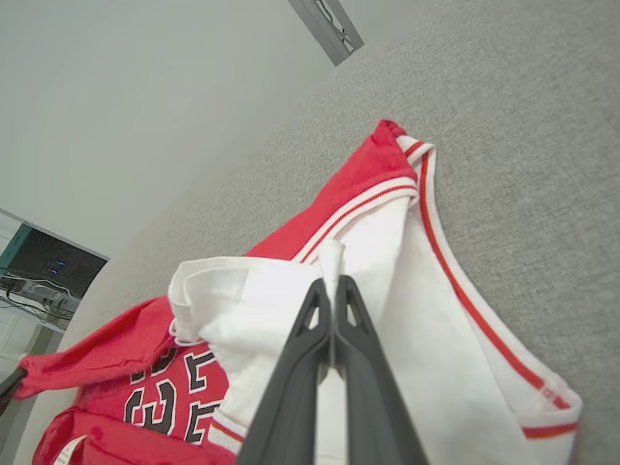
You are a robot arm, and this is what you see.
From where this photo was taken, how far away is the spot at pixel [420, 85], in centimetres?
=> Roughly 22.3 centimetres
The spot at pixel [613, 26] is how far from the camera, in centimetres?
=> Roughly 14.7 centimetres
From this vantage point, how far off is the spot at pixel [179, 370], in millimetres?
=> Roughly 229 millimetres
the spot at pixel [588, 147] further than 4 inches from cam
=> Yes
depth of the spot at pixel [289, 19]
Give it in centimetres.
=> Roughly 59.7 centimetres
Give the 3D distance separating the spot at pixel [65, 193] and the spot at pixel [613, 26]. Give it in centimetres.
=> Roughly 110.9 centimetres
